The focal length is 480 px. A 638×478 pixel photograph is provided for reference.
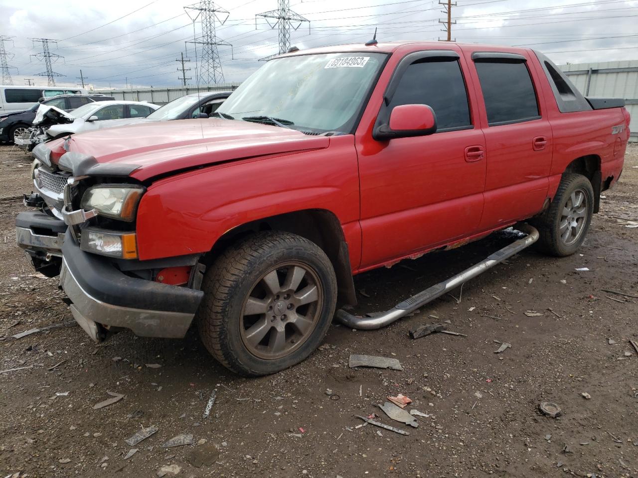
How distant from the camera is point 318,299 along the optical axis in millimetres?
2936

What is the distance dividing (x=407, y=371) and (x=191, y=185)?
1.67m

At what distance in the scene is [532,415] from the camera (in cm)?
251

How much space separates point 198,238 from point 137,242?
275 millimetres

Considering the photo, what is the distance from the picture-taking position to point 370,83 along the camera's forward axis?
10.1 ft

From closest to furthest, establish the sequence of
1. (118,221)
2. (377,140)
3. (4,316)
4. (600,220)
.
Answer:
(118,221), (377,140), (4,316), (600,220)

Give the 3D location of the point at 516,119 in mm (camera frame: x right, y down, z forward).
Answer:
(1599, -972, 3920)

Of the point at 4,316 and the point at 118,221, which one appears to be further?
the point at 4,316

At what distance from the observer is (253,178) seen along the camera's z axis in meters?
2.48

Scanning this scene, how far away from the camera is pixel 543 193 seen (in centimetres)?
427

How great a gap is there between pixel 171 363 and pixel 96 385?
1.41 ft

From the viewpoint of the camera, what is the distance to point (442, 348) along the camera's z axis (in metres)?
3.18

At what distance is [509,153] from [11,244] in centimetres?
520

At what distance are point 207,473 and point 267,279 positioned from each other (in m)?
0.99

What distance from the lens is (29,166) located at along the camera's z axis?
12.2 meters

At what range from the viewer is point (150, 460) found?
2.21 m

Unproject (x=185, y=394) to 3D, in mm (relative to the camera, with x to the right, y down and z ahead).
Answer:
(-747, 867, 2697)

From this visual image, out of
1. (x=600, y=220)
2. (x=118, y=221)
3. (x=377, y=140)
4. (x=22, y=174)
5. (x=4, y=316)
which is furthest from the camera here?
(x=22, y=174)

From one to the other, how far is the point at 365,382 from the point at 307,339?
433 mm

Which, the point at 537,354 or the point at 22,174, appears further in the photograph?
the point at 22,174

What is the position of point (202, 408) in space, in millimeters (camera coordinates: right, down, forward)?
(-619, 902, 2568)

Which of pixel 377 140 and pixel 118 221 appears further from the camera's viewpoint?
pixel 377 140

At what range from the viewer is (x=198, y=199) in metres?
2.31
